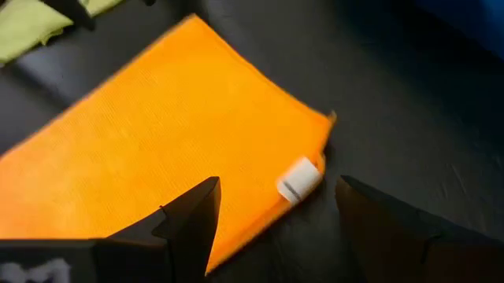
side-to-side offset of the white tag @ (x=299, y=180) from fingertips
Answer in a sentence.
With respect to the gripper tips, the lateral displacement of the white tag @ (x=299, y=180) is 1.3 centimetres to the right.
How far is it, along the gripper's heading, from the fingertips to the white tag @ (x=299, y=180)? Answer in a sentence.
Measured along the approach axis, the fingertips are short of the white tag @ (x=299, y=180) by 1.7 centimetres.
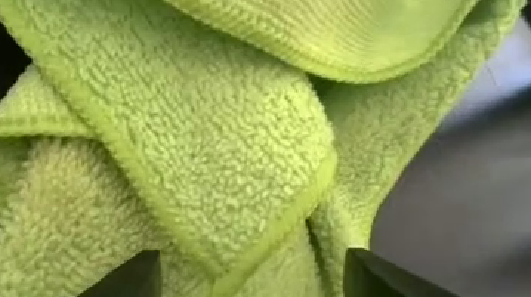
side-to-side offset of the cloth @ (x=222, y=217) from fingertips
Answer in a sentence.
With respect to the gripper tips, the lateral displacement of the cloth @ (x=222, y=217) is 0.8 centimetres to the left.
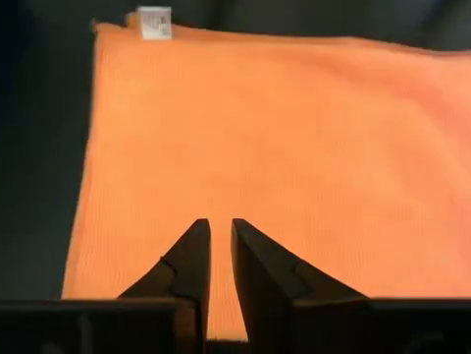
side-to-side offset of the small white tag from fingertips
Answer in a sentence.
With respect to the gripper tips, the lateral displacement of the small white tag is 4.0 centimetres to the left.
